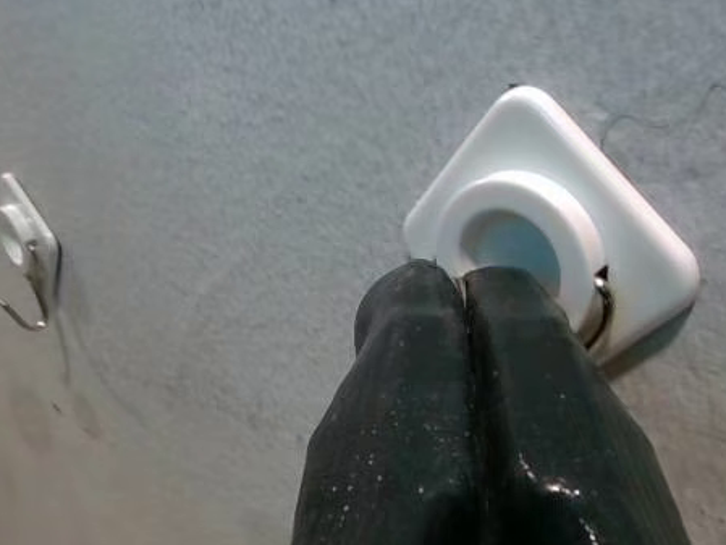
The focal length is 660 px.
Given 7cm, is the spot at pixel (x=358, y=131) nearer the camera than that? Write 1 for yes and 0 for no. 0
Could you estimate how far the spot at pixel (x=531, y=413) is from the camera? Around 6.4cm.
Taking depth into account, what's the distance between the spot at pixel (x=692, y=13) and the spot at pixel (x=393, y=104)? 5.5cm or so.
